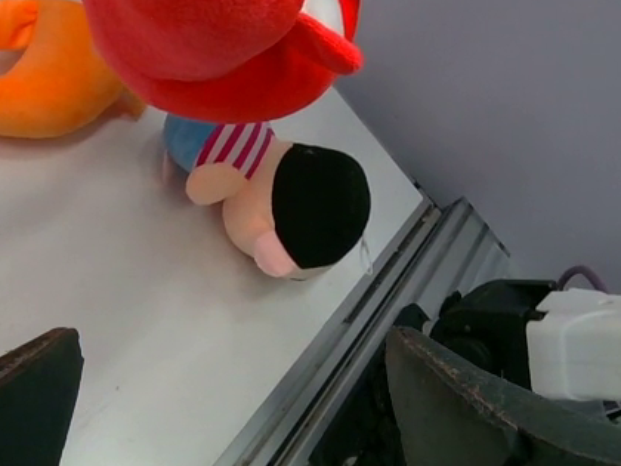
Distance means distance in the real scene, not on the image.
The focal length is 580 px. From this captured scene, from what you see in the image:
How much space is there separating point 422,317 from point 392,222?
0.105 metres

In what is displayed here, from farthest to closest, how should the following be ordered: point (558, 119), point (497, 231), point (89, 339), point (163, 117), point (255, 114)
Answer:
point (497, 231) → point (558, 119) → point (163, 117) → point (89, 339) → point (255, 114)

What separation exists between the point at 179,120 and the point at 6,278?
15.8 cm

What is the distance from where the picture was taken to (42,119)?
1.166ft

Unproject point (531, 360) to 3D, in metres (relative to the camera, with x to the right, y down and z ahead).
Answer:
(0.132, 0.077, 0.354)

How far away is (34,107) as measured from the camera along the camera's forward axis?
1.149 feet

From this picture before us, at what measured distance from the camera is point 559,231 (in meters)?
0.665

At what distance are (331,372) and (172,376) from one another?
0.143 m

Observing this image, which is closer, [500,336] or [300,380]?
[500,336]

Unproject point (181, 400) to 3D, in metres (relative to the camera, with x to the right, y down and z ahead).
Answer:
(-0.083, 0.108, 0.361)

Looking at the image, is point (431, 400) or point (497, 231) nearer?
point (431, 400)

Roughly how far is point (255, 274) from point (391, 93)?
325 mm

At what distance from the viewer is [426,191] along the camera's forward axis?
2.346 ft

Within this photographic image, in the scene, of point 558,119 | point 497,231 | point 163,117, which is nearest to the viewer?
point 163,117

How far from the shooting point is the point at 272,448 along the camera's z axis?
15.30 inches

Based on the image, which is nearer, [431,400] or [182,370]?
[431,400]

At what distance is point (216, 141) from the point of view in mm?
397

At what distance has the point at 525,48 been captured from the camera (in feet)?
1.955

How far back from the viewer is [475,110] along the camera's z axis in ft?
2.117

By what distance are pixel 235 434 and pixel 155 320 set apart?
9.3cm

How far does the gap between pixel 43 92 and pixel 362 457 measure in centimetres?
33.1

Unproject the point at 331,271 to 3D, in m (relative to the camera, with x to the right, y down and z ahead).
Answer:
(0.018, 0.034, 0.507)

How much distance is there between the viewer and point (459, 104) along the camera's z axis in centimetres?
65.0
